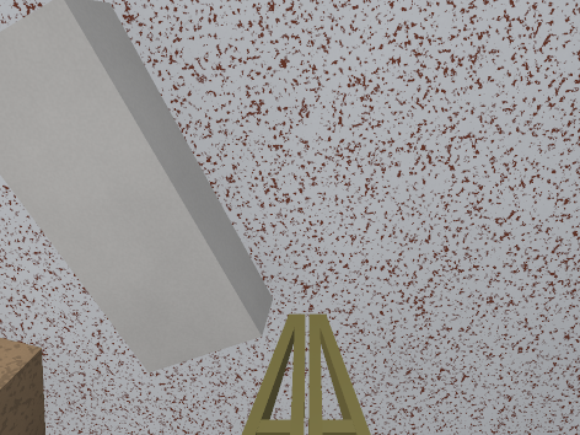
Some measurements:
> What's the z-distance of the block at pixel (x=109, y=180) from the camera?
115mm
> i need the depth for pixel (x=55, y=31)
103mm
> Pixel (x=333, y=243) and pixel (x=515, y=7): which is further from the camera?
pixel (x=333, y=243)
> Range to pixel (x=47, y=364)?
172mm
